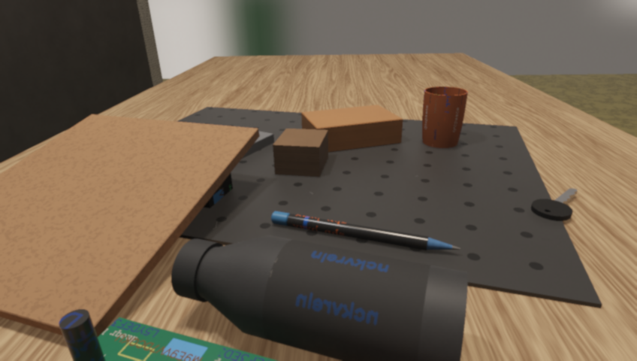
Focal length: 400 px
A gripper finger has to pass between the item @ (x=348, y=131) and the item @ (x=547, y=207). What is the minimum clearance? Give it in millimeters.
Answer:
about 160 mm
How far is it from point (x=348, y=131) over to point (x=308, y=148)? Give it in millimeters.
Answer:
about 76 mm
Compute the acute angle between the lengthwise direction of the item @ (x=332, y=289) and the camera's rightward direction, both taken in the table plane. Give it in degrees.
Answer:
about 20 deg
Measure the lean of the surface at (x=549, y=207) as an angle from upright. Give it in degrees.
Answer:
about 88 deg
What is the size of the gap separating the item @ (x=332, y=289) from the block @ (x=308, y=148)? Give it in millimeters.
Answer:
about 148 mm
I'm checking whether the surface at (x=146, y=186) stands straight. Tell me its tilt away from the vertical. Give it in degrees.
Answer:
about 78 deg
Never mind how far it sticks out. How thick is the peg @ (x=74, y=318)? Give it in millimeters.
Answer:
about 10 mm
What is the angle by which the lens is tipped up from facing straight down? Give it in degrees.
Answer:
about 65 deg
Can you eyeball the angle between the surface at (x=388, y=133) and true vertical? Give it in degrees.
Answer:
about 0 deg
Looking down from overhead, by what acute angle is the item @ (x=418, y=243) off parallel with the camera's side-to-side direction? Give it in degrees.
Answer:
about 20 deg
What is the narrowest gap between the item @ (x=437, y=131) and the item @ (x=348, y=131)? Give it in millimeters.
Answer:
about 21 mm
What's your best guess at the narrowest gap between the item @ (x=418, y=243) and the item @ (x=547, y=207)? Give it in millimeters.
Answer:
about 85 mm
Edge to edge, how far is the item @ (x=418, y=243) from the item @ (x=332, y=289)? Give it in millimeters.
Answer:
about 58 mm
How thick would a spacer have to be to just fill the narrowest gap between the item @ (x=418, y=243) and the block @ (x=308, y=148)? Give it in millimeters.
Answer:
about 78 mm
